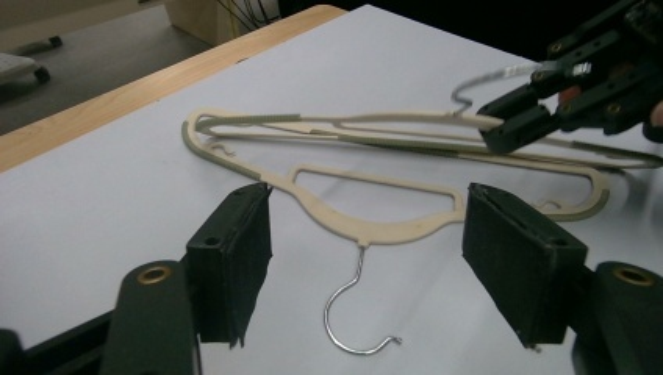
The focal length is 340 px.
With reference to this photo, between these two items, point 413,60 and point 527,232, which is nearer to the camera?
point 527,232

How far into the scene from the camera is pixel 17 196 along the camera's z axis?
289mm

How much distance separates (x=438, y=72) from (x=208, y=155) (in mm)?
304

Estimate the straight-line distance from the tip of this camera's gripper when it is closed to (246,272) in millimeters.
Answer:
46

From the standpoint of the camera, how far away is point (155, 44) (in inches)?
67.55

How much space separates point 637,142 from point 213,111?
17.56 inches

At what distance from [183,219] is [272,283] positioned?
3.80 inches

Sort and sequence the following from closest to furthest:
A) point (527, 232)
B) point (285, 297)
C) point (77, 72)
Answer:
1. point (527, 232)
2. point (285, 297)
3. point (77, 72)

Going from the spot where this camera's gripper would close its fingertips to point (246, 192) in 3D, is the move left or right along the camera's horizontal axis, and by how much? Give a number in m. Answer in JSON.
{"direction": "left", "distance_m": 0.034}

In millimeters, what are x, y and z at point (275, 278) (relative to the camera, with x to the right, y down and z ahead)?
(-40, 66, 244)

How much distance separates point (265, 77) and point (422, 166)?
22.8cm

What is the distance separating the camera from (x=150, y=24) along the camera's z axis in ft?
6.128

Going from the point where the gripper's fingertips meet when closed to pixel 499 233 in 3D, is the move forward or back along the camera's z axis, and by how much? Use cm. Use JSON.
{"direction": "back", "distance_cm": 2.8}

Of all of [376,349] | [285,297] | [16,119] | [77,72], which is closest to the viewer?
[376,349]

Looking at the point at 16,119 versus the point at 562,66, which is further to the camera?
the point at 16,119

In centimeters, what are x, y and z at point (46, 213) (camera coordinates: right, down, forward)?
(-23.6, 2.1, 27.8)

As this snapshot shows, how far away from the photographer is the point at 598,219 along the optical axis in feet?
0.928

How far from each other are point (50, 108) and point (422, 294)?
1.675 metres

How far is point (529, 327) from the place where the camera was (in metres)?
0.073

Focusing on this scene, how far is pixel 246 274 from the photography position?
0.264 feet

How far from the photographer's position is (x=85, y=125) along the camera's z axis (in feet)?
1.260

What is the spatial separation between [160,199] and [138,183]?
0.031 meters

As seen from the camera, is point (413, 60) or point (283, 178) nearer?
point (283, 178)

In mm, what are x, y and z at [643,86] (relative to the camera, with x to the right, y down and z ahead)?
(168, -55, 182)

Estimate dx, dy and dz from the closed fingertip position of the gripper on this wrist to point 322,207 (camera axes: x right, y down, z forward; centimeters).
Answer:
(-1.7, 0.9, 17.1)

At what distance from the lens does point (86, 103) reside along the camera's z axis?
0.413 metres

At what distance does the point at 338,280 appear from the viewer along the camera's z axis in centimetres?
24.3
